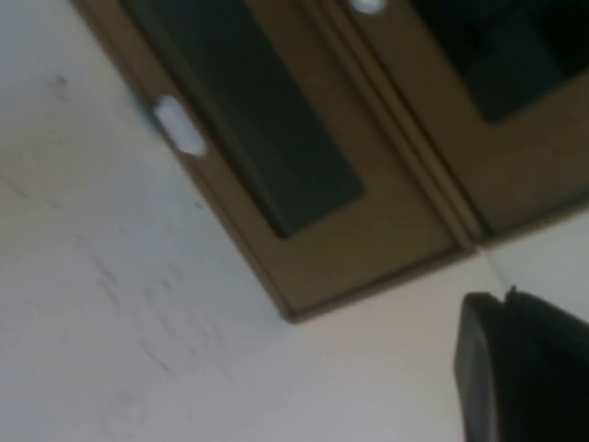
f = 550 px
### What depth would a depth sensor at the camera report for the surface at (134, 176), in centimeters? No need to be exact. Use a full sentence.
The surface at (134, 176) lies at roughly 34cm from the camera.

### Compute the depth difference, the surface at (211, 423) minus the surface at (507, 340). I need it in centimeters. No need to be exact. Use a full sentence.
Relative to the camera, the surface at (211, 423) is deeper than the surface at (507, 340) by 21cm.

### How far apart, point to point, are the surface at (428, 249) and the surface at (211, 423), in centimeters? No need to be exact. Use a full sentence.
The vector from the surface at (428, 249) to the surface at (211, 423) has a length of 15cm.

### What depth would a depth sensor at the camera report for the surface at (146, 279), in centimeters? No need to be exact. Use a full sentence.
The camera is separated from the surface at (146, 279) by 31cm.

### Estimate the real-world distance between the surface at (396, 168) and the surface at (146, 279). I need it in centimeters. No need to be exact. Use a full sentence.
The distance of the surface at (396, 168) from the surface at (146, 279) is about 15cm.

